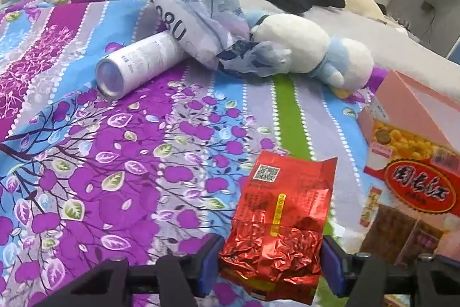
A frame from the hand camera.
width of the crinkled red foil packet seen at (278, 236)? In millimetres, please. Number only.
47

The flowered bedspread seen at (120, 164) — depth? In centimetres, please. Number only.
24.3

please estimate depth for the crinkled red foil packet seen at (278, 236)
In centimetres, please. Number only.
14.1

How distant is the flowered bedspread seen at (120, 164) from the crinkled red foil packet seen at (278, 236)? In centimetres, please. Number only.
18.2

